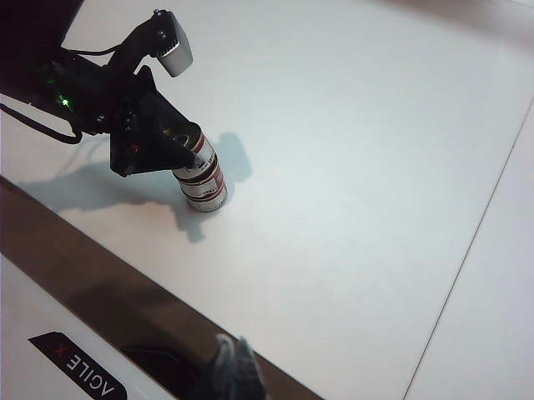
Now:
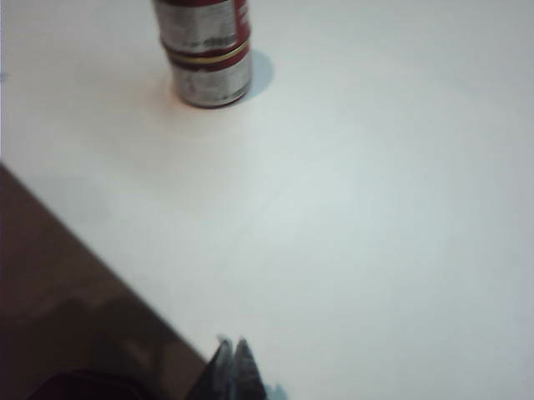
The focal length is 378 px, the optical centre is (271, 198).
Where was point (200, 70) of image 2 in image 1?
[202, 201]
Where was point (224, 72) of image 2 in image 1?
[214, 199]
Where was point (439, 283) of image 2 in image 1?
[312, 290]
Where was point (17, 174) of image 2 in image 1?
[124, 259]
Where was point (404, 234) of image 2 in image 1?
[299, 269]
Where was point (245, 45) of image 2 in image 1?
[222, 185]
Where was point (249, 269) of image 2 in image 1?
[235, 293]
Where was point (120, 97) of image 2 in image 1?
[162, 210]
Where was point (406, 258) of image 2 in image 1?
[299, 280]
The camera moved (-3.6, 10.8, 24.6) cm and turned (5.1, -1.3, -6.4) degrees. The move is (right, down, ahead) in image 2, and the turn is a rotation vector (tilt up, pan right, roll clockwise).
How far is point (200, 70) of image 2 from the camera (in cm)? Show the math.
In image 1: (202, 201)
Lens distortion: small
With the camera's turn undone = (202, 201) rotated by (-5.1, 1.3, 6.4) degrees = (209, 227)
Disparity in y = 227 - 70 = 157 px
Pixels from centre = 227 - 198 = 29 px
Depth = (focal length * move down - pixels from centre * move ahead) / disparity = (378 * 10.8 - 29 * 24.6) / 157 = (4082.4 - 713.4) / 157 = 3369 / 157 = 21.5 cm
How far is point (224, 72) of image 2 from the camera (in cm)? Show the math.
In image 1: (214, 199)
Lens distortion: small
With the camera's turn undone = (214, 199) rotated by (-5.1, 1.3, 6.4) degrees = (221, 227)
Disparity in y = 227 - 72 = 155 px
Pixels from centre = 227 - 198 = 29 px
Depth = (focal length * move down - pixels from centre * move ahead) / disparity = (378 * 10.8 - 29 * 24.6) / 155 = (4082.4 - 713.4) / 155 = 3369 / 155 = 21.7 cm
